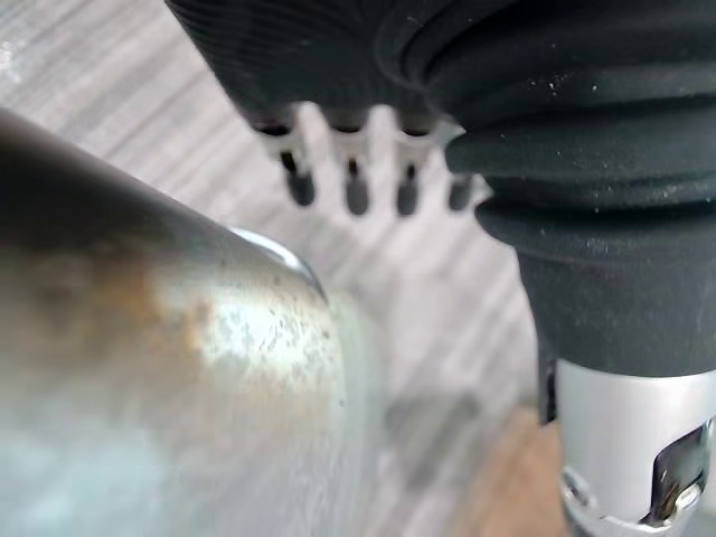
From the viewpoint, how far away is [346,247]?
0.545 metres

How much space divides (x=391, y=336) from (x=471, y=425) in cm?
20.5

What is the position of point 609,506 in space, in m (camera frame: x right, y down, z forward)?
(0.051, 0.048, 0.072)

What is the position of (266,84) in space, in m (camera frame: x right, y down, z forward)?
(-0.023, -0.045, 0.079)

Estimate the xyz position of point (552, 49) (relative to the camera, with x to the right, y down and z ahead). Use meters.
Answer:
(0.022, -0.028, 0.042)

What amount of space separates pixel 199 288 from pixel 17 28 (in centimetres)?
67.0

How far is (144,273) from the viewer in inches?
3.62

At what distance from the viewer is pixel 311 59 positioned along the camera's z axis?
0.225 ft

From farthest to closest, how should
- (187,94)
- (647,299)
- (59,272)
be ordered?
(187,94) → (59,272) → (647,299)

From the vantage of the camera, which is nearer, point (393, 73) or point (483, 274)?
point (393, 73)

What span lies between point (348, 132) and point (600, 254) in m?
0.091

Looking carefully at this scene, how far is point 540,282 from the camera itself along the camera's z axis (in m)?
0.063

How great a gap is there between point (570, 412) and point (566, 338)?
2.0 centimetres

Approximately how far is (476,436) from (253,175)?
1.817 ft

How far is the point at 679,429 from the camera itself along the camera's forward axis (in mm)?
62

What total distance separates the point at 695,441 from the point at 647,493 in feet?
0.045

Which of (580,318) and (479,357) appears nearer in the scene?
(580,318)

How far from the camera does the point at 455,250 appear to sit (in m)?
0.590

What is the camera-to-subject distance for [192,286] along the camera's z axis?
103 mm

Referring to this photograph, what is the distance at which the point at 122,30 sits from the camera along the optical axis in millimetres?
499

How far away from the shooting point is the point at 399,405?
544mm

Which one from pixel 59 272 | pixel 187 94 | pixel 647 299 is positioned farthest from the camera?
pixel 187 94

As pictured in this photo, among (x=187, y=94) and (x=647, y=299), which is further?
(x=187, y=94)
